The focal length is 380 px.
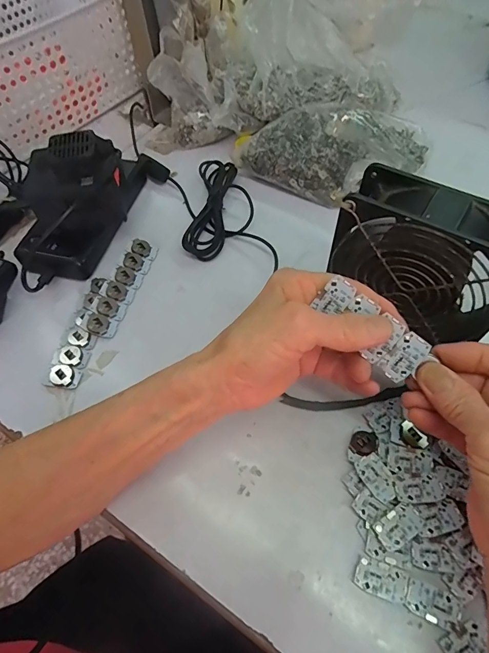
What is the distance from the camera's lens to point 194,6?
0.429m

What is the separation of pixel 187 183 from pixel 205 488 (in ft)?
1.107

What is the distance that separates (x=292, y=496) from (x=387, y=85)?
0.444 meters

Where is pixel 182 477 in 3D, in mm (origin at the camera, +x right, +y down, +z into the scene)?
(-43, 104, 267)

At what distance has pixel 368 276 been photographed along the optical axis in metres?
0.281

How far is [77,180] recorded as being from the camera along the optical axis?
333 millimetres

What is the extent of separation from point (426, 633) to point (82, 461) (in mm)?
220

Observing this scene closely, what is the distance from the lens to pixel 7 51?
0.389m

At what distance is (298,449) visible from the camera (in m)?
0.273

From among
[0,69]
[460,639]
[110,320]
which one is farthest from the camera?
[0,69]

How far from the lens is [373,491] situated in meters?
0.249

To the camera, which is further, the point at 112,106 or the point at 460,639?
the point at 112,106

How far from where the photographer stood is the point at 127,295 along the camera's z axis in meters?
0.348

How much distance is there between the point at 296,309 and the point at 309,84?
0.314m

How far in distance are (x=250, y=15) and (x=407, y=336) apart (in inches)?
16.37

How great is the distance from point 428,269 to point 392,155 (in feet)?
0.684

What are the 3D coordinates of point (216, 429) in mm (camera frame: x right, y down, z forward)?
(-21, 75, 281)

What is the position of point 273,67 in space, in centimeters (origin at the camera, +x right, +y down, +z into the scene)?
(3.1, -28.0, 41.6)

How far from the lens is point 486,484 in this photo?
0.591 feet

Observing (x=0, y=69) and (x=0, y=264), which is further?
(x=0, y=69)

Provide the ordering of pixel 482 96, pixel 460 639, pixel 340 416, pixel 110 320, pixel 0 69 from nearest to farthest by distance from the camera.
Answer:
pixel 460 639
pixel 340 416
pixel 110 320
pixel 0 69
pixel 482 96

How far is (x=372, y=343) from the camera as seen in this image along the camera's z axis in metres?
0.219
